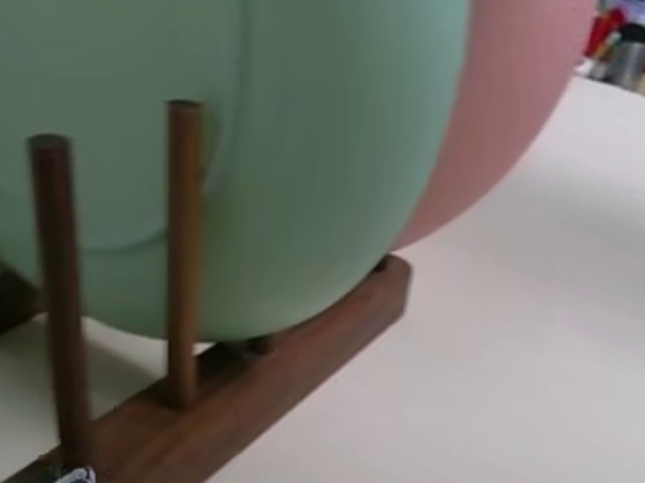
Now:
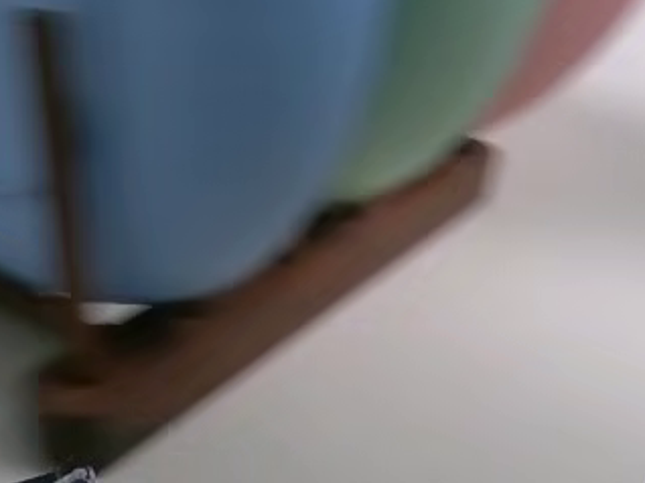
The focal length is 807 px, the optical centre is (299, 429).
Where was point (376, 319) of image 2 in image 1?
[285, 457]
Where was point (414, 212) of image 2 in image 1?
[325, 335]
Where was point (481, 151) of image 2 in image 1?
[403, 265]
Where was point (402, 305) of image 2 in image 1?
[314, 439]
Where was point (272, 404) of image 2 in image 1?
out of view
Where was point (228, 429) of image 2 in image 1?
out of view
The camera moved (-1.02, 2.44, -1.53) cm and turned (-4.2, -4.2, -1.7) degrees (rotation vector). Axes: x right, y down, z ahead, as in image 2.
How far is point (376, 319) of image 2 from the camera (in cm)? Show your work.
In image 1: (285, 457)
Lens distortion: small
Corrected for the turn = (285, 457) rotated by (4.2, 4.2, 1.7) degrees = (344, 398)
Shift in y = 398 - 319 = 79 px
Pixels from centre = 398 - 429 = -31 px
Depth = (focal length * move down - pixels from centre * move ahead) / shift = (807 * 2.44 - (-31) * (-1.53)) / 79 = (1969.08 - 47.43) / 79 = 1921.65 / 79 = 24.3 cm
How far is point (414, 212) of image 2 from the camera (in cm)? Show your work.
In image 1: (325, 335)
Lens distortion: small
Corrected for the turn = (325, 335) rotated by (4.2, 4.2, 1.7) degrees = (389, 275)
Shift in y = 275 - 212 = 63 px
Pixels from centre = 275 - 429 = -154 px
Depth = (focal length * move down - pixels from centre * move ahead) / shift = (807 * 2.44 - (-154) * (-1.53)) / 63 = (1969.08 - 235.62) / 63 = 1733.46 / 63 = 27.5 cm
